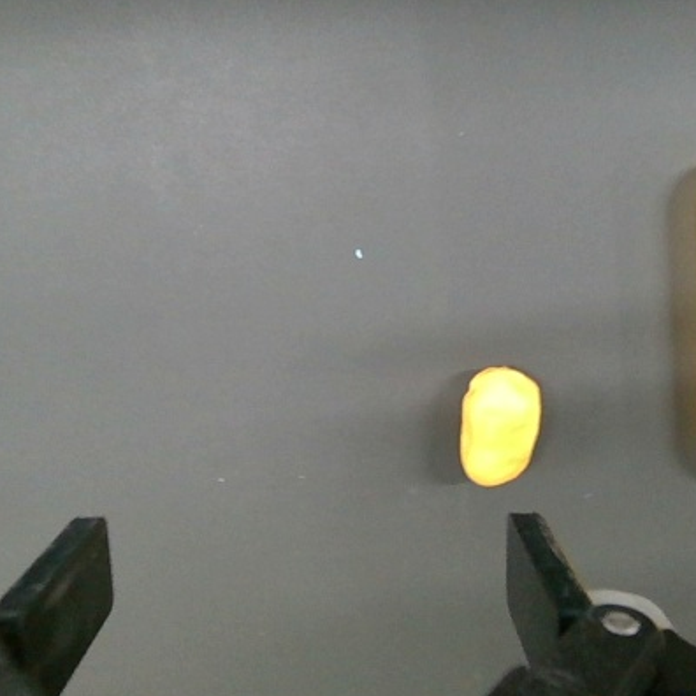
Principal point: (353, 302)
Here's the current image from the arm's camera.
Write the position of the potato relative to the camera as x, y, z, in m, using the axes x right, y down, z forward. 0.110, 0.092, 0.510
